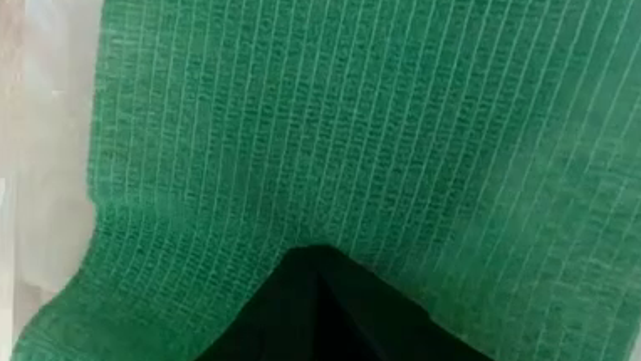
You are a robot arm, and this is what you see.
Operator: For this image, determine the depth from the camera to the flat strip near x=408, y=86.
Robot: Approx. 9.8 cm.
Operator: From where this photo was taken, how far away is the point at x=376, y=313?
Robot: Approx. 7.5 cm.
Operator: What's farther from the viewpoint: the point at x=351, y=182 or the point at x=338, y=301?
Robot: The point at x=351, y=182.
